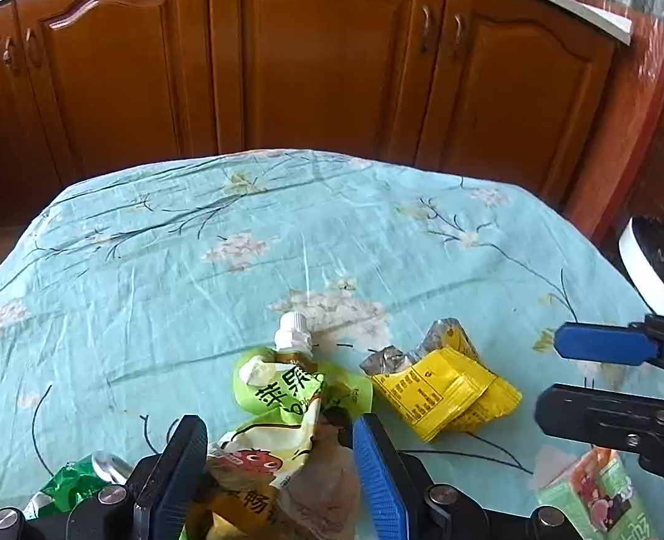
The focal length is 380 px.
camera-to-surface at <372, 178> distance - 46.5 centimetres
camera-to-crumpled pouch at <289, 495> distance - 10.5 centimetres
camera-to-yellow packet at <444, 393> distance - 15.8 centimetres
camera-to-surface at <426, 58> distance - 69.5 centimetres
